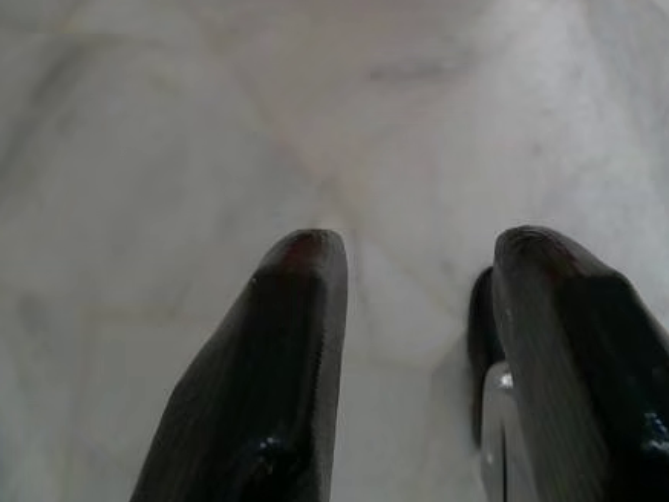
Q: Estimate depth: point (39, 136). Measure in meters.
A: 0.829
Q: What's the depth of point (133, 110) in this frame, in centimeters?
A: 79.3
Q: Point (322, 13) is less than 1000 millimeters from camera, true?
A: yep
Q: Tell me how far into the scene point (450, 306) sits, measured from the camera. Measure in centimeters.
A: 64.5
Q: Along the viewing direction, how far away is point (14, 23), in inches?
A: 33.0
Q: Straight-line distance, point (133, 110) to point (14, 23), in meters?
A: 0.220
